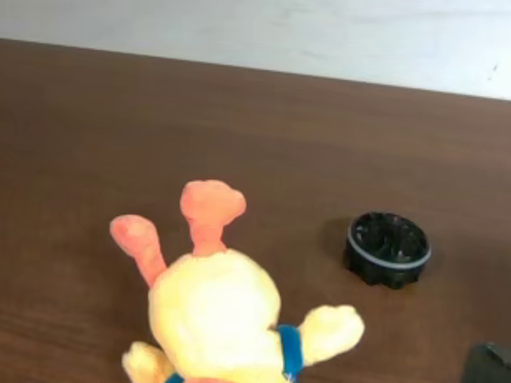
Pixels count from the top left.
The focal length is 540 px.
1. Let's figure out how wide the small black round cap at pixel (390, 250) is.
5.1 cm
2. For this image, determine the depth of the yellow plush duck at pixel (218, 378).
22.8 cm
